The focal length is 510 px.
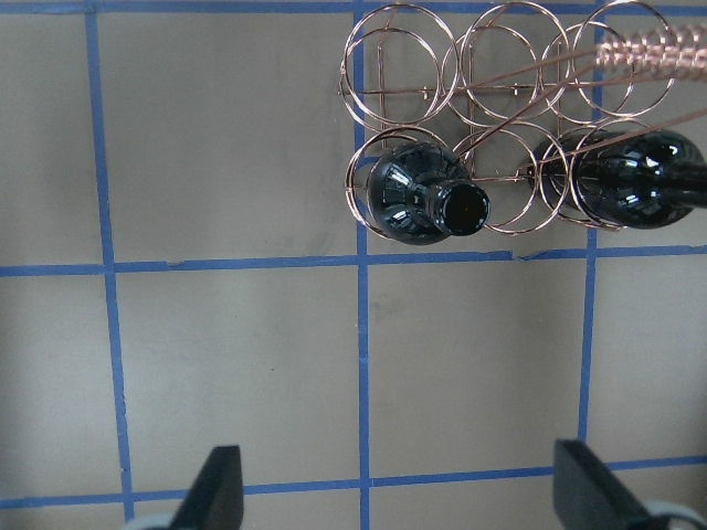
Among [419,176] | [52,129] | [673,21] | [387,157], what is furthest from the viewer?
[673,21]

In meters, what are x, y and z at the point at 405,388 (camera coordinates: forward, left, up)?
(0.530, -0.048, -0.131)

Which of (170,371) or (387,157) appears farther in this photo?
(170,371)

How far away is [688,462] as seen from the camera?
1.869ft

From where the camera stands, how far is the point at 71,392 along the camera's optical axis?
50.2 cm

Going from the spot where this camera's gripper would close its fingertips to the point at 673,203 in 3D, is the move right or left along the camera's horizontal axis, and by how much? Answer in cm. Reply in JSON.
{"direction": "right", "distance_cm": 19.1}

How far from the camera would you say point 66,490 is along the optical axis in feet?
1.69

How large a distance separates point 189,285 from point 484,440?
1.135 feet

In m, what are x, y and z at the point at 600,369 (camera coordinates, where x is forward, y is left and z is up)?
(0.545, -0.257, -0.115)

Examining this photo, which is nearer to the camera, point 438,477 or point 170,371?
point 170,371

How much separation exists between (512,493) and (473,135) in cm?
38.5

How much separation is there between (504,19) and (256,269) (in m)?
0.34

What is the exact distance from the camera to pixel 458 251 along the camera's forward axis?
514 millimetres

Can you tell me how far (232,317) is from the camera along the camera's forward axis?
1.657 ft

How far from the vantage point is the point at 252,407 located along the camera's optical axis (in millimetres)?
520

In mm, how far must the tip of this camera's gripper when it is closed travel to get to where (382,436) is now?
396

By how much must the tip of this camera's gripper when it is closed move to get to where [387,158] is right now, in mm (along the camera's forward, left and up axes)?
(186, -8, 130)

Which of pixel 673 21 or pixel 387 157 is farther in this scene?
pixel 673 21

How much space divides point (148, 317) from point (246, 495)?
21.2 centimetres

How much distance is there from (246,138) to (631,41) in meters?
0.36

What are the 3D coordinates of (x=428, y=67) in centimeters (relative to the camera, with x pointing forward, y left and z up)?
(48.7, -6.5, 18.5)

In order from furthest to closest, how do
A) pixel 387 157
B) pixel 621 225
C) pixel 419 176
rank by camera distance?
1. pixel 621 225
2. pixel 387 157
3. pixel 419 176

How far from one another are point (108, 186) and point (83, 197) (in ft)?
0.09

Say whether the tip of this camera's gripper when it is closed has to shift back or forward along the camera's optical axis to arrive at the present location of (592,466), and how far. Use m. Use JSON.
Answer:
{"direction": "back", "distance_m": 0.034}

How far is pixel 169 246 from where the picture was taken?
49.0 cm

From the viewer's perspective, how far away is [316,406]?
20.67 inches

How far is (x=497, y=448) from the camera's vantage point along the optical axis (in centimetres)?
54.8
